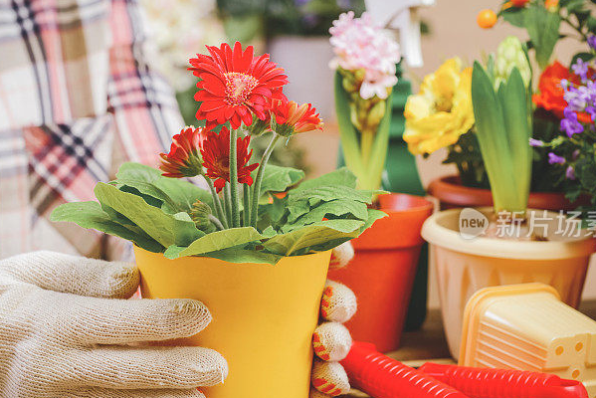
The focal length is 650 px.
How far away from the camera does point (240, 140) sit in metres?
0.43

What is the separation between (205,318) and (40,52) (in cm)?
68

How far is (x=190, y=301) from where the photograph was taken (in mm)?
452

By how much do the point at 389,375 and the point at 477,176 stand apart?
1.16ft

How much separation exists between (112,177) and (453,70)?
0.54 m

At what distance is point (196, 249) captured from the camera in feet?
1.36

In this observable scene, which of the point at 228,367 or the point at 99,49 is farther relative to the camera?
the point at 99,49

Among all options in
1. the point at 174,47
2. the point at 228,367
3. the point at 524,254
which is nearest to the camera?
the point at 228,367

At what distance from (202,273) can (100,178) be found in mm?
543

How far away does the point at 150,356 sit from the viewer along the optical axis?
0.45 m

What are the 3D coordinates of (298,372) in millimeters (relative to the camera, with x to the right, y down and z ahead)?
(1, 132, 494)

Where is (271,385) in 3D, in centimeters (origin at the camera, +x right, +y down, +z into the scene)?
(-2, 14, 48)

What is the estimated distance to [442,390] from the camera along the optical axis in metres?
0.50

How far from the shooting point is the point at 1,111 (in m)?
0.91

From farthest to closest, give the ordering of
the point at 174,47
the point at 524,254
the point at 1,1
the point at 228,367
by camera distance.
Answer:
the point at 174,47 > the point at 1,1 > the point at 524,254 > the point at 228,367

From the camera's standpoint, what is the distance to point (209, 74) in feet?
1.35

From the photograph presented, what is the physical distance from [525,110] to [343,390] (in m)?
0.34

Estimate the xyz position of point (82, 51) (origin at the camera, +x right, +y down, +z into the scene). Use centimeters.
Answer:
(-33, -23, 100)

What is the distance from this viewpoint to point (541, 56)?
76 cm

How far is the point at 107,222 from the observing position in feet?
1.53

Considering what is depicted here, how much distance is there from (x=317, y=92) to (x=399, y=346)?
1.03m

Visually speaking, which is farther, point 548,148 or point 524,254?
point 548,148

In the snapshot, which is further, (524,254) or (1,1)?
(1,1)
